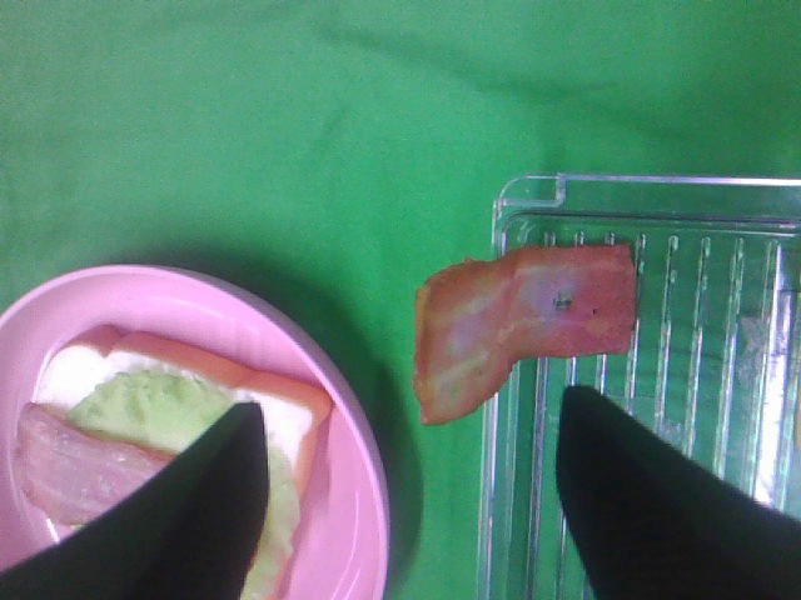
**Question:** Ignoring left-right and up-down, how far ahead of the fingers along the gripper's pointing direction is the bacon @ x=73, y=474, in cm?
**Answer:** 13.1 cm.

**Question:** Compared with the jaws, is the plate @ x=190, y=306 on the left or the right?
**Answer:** Left.

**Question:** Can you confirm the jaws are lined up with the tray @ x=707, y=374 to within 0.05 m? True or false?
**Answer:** False.

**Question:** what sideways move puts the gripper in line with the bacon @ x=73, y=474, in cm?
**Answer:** Left by 14.1 cm.

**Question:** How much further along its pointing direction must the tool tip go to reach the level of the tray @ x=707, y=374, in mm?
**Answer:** 110 mm.

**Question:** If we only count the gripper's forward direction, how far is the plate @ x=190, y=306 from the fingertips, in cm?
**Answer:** 16.0 cm.

